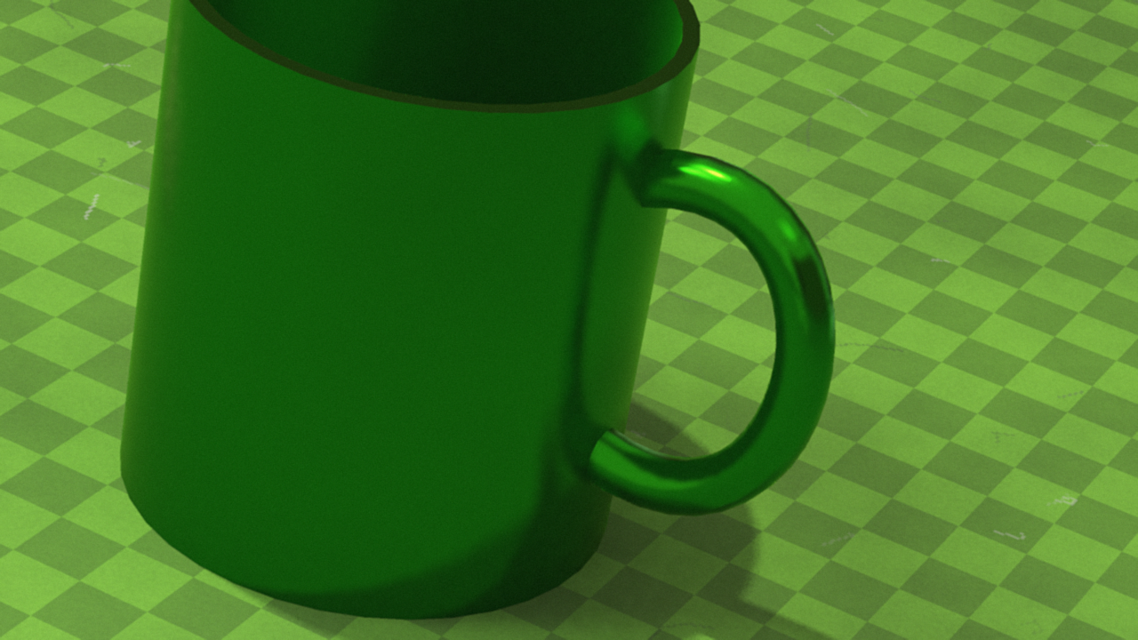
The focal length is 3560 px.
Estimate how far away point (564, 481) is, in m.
0.60
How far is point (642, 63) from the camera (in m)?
0.61
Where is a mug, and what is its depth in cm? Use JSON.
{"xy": [431, 296], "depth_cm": 56.7}
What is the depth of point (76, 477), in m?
0.62
